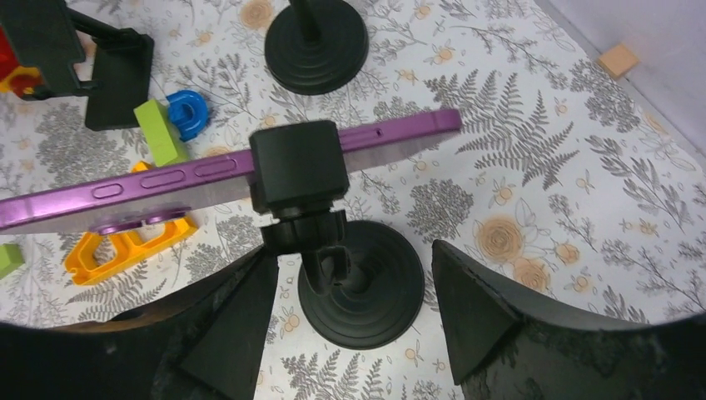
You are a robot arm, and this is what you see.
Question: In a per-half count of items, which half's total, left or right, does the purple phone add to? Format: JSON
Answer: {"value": "left"}

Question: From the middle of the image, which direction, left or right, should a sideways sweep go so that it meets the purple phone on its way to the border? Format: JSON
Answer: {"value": "left"}

